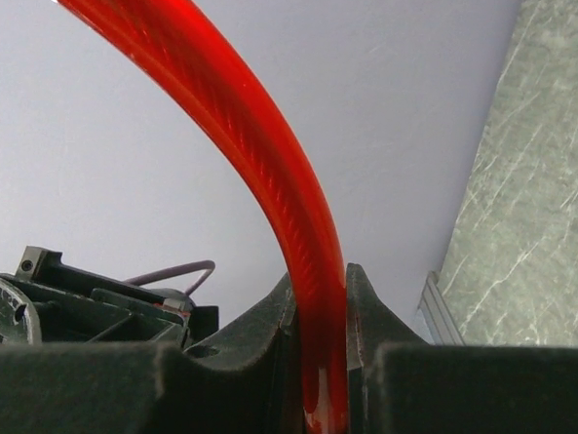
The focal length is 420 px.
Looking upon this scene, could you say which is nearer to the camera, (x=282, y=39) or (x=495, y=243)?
(x=495, y=243)

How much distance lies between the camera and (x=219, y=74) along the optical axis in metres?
0.077

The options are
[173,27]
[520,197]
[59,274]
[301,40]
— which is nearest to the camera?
[173,27]

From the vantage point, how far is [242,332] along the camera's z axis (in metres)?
0.086

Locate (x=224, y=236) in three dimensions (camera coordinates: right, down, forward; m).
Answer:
(-0.100, 0.031, 0.700)

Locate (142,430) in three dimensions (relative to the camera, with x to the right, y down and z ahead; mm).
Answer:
(-11, 17, 34)

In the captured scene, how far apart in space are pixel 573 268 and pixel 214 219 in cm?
50.1

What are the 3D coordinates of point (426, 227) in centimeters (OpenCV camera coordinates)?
(22.6, 1.8, 67.0)

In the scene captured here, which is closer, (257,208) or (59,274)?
(59,274)

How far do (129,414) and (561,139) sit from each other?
47.2 centimetres

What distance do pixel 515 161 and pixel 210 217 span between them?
0.450m

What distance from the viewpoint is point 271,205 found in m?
0.091

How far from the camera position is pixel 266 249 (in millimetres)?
706

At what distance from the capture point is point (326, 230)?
95mm

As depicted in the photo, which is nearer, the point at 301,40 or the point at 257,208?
the point at 301,40

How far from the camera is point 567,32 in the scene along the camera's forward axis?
0.400 metres

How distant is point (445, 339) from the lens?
61.9cm

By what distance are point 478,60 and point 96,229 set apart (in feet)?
2.056

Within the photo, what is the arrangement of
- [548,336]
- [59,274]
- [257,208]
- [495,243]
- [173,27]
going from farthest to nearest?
[257,208] > [495,243] > [548,336] > [59,274] > [173,27]

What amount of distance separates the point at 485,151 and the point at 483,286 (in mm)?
186

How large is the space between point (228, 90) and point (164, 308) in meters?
0.171

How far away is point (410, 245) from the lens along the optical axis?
68.9 centimetres

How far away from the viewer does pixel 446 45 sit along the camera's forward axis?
543 millimetres
